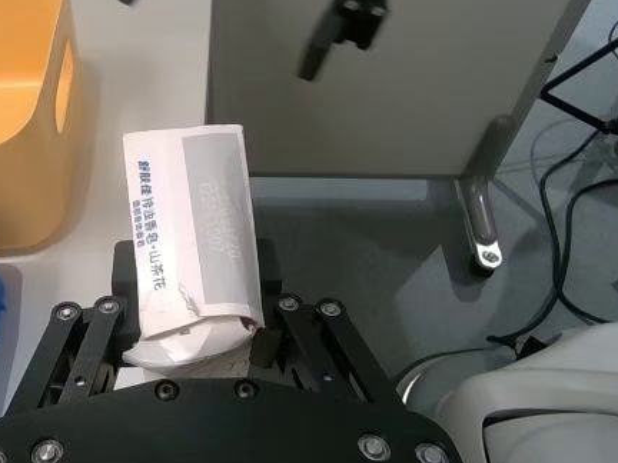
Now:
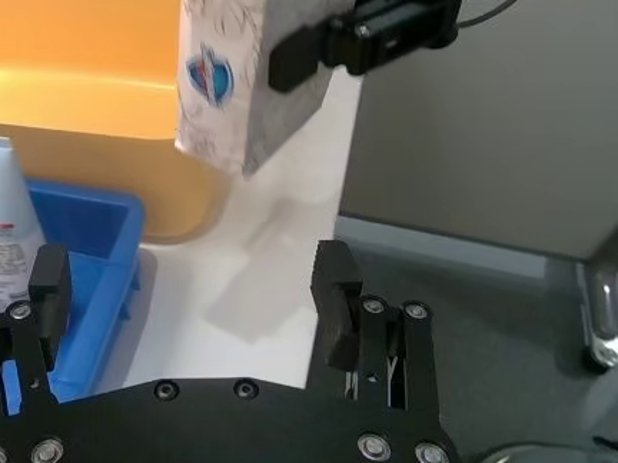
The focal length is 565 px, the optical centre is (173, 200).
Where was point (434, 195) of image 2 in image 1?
[316, 141]
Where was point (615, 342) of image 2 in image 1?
[495, 245]
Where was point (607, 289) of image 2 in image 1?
[481, 198]
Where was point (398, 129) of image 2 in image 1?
[270, 84]
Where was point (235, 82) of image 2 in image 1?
moved
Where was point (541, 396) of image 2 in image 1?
[441, 309]
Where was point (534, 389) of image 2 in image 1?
[434, 304]
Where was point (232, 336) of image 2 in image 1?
hidden
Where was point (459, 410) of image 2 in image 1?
[374, 339]
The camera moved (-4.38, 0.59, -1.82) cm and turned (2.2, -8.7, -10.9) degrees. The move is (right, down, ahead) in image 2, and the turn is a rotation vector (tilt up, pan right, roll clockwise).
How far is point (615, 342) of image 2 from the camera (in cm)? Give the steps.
Match in image 1: (495, 245)
Lens distortion: too large to triangulate
Depth by eye ≈ 109.4 cm
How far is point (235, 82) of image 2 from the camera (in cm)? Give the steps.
Match in image 1: it moved, so can't triangulate
Depth by eye ≈ 19.4 cm
